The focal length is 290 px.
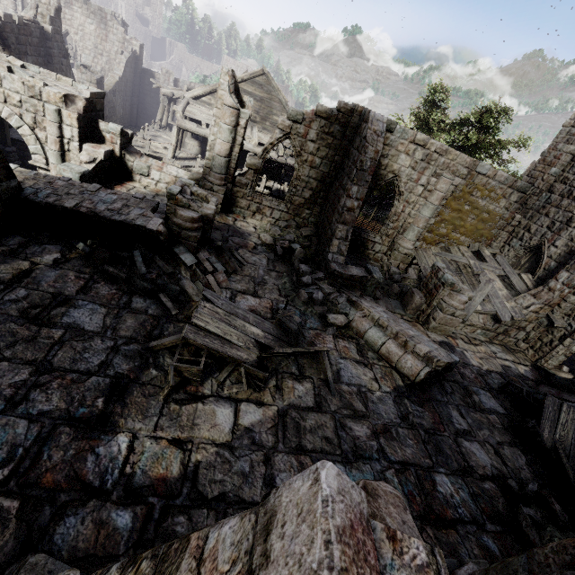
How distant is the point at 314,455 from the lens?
5641 mm

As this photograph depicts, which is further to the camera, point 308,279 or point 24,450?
point 308,279

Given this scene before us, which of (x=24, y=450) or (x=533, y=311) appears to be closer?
(x=24, y=450)

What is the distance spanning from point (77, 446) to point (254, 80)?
20.6m

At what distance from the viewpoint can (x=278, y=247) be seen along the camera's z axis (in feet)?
38.6

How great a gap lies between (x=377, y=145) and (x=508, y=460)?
10.4 metres

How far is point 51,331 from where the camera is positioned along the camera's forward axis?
19.1 ft

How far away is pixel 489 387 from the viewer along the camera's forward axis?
31.4 feet

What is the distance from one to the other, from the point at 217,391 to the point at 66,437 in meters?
2.50

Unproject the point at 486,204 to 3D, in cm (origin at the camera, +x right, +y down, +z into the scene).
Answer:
(998, -417, 1441)

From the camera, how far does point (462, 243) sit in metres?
15.6

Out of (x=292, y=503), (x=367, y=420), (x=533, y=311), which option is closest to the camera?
(x=292, y=503)

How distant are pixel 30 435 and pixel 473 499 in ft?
27.2

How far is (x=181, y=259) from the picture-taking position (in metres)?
8.37

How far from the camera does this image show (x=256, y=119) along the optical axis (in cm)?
1930

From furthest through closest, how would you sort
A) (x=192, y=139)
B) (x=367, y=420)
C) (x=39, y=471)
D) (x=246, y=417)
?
(x=192, y=139), (x=367, y=420), (x=246, y=417), (x=39, y=471)

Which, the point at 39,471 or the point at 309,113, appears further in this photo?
the point at 309,113

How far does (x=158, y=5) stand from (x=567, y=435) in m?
108

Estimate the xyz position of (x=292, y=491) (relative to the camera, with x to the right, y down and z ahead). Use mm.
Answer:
(20, 809, 1138)

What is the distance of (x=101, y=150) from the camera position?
1125 centimetres

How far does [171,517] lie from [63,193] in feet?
28.0

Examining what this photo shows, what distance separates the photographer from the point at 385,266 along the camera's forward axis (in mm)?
14648

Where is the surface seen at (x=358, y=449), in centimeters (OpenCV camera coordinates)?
(149, 342, 607)
